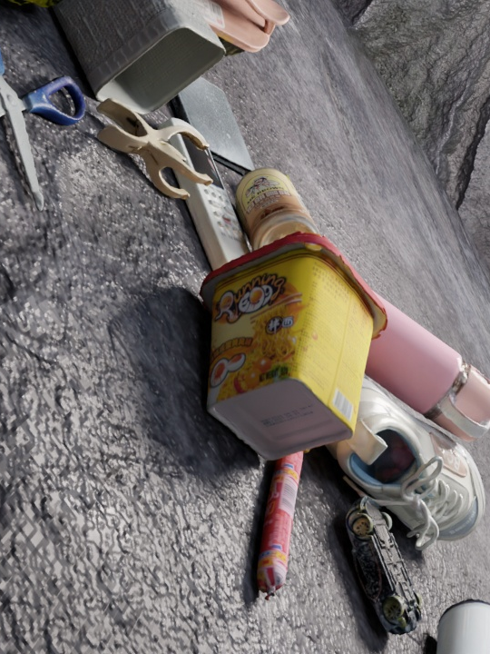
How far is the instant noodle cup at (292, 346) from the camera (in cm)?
58.6
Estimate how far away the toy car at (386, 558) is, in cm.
63.9
